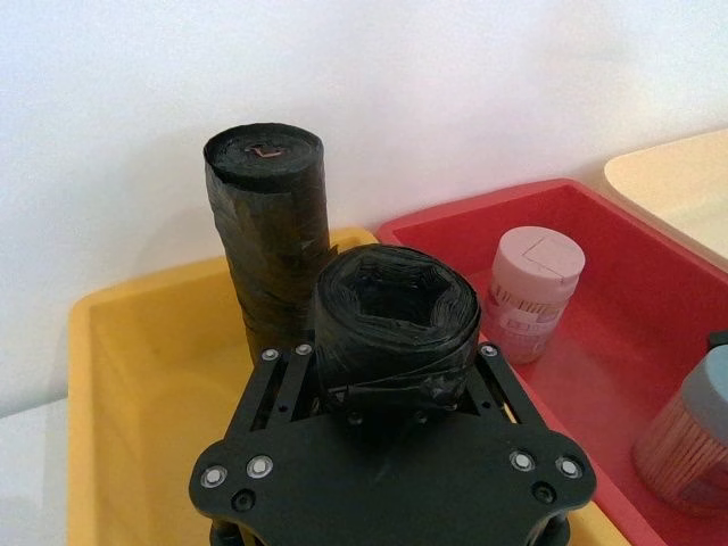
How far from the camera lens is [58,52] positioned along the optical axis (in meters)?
0.183

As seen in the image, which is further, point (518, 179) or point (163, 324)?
point (518, 179)

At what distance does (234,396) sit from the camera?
27.9 cm

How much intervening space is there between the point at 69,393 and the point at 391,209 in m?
0.218

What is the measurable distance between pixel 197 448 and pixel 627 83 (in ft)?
1.376

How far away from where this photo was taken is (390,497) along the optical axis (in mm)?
102

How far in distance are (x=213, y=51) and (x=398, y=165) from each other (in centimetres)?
13.3

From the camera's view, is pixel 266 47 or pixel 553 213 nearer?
pixel 266 47

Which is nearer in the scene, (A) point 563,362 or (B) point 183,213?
(B) point 183,213

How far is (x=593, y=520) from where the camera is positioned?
0.518 ft

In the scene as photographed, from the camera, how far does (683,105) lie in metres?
0.419

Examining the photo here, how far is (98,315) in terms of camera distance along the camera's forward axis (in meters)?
0.251

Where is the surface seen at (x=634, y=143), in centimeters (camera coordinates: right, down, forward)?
(25.5, -12.3, 41.7)

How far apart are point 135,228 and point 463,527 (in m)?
0.224

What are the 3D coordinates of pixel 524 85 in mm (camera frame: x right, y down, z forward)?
(113, -132, 310)

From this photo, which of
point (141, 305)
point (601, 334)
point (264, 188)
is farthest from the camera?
point (601, 334)

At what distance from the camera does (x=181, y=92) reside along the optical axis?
21.0cm

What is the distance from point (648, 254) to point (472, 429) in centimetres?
27.3

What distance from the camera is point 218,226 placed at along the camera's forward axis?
7.47 inches

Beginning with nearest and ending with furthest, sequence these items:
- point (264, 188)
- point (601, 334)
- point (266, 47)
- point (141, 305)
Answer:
point (264, 188), point (266, 47), point (141, 305), point (601, 334)

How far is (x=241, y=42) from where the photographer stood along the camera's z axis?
0.208m

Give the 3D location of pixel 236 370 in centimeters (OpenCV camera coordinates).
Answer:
(-8.3, 6.3, 29.4)

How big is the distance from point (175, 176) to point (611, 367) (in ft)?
1.012
